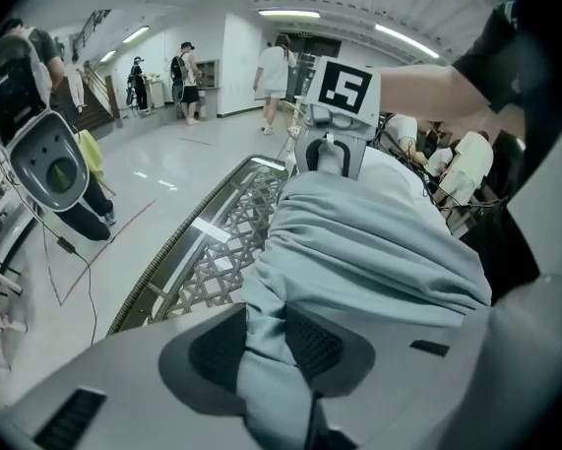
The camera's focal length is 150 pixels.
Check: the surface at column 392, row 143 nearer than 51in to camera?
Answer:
Yep
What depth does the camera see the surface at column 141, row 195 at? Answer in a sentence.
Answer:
That's 42.0in.
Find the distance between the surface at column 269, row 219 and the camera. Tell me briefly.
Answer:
Roughly 12.3in from the viewpoint.
